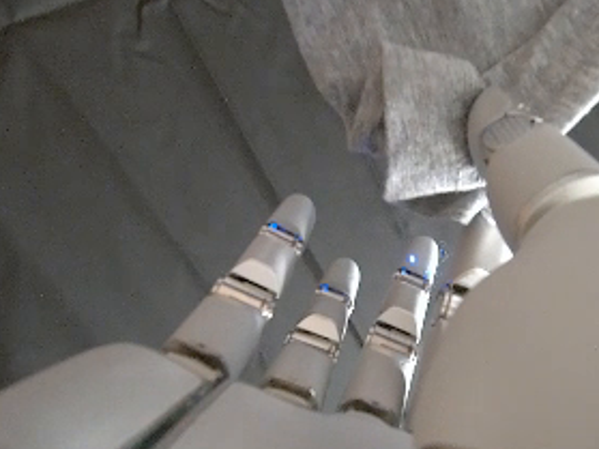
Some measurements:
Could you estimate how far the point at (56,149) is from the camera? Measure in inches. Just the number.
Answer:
16
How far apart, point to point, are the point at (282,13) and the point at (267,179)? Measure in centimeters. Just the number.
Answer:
14
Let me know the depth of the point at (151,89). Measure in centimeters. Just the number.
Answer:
43
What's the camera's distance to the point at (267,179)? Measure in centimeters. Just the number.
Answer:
45
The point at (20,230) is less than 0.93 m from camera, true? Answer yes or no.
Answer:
Yes.
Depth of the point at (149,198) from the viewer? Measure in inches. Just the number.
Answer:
16
